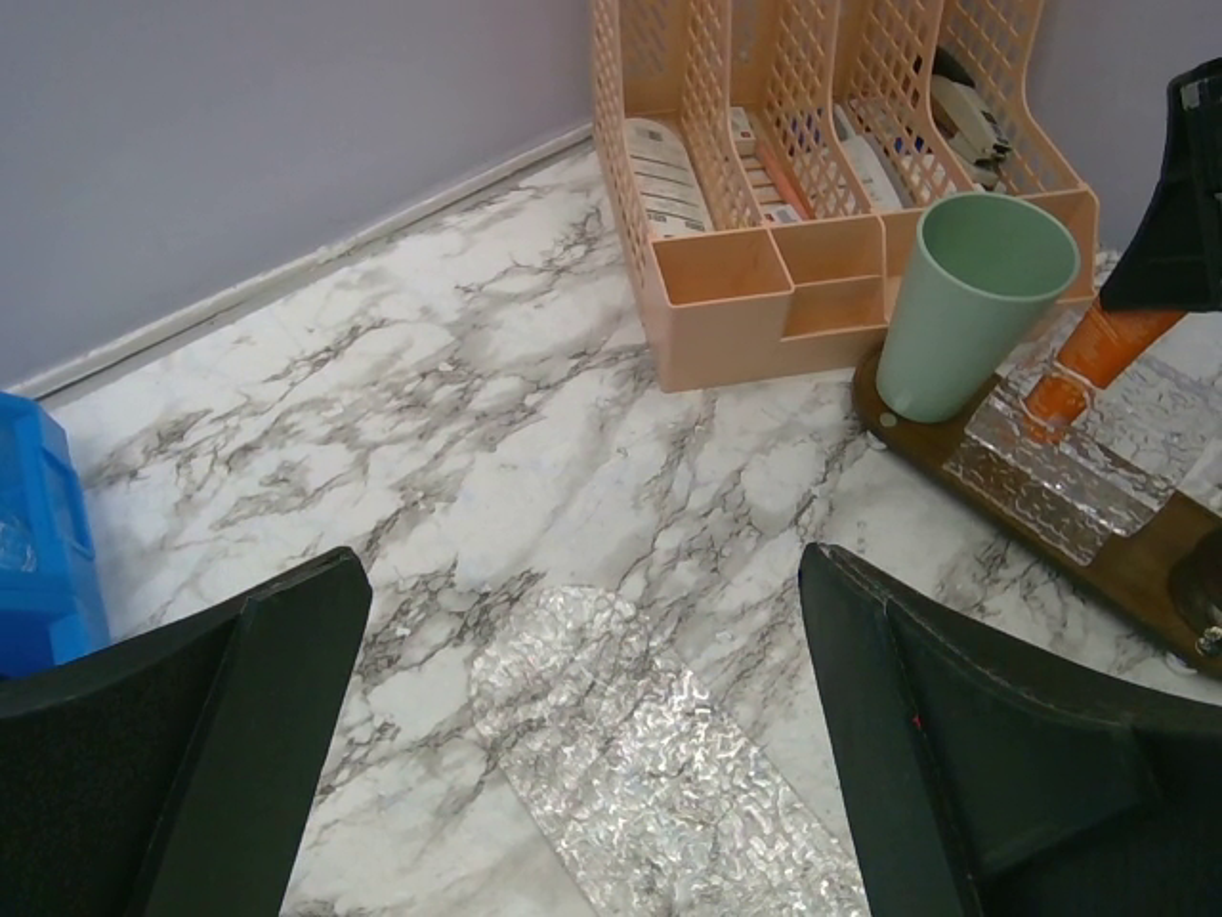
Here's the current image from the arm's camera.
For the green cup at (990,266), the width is 76 mm.
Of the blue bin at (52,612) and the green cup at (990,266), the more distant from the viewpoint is the green cup.
